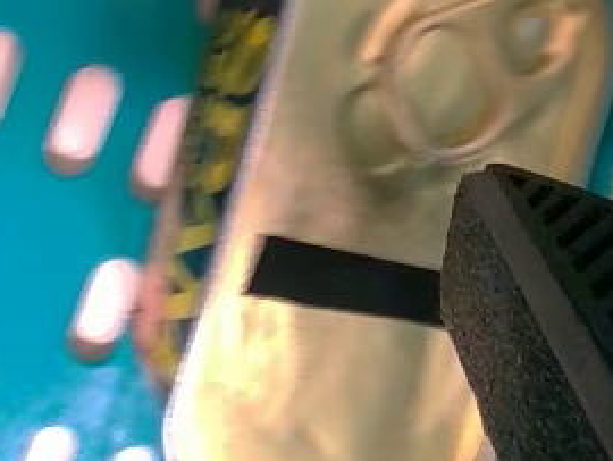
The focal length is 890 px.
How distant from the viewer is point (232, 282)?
13.8 centimetres

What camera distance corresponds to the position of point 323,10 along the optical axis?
0.13m

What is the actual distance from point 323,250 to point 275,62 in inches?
1.20

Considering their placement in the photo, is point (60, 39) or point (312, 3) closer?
point (312, 3)

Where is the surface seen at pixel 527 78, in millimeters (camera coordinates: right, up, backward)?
(35, 25, -145)

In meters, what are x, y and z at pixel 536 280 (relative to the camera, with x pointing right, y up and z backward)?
(0.024, -0.005, -0.098)

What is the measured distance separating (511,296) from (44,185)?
0.331 feet

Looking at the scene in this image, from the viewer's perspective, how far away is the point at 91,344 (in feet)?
0.59

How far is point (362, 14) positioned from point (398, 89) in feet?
0.04

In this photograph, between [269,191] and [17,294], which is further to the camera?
[17,294]

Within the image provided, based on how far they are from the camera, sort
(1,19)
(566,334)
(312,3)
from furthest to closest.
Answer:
(1,19), (312,3), (566,334)

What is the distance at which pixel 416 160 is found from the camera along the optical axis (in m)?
0.14

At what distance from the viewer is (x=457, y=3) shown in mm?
137

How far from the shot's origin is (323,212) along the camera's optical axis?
0.458ft

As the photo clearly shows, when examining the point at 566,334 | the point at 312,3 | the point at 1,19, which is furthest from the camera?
the point at 1,19

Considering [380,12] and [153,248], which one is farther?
[153,248]

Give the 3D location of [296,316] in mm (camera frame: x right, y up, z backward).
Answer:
(-2, -13, -142)

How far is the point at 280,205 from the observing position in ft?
0.45

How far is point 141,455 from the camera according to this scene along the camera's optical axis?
0.626ft

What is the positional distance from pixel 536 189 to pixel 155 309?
80 mm

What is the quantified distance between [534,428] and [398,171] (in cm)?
5.5

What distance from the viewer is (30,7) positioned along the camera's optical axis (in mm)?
159

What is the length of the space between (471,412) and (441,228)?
3.2cm
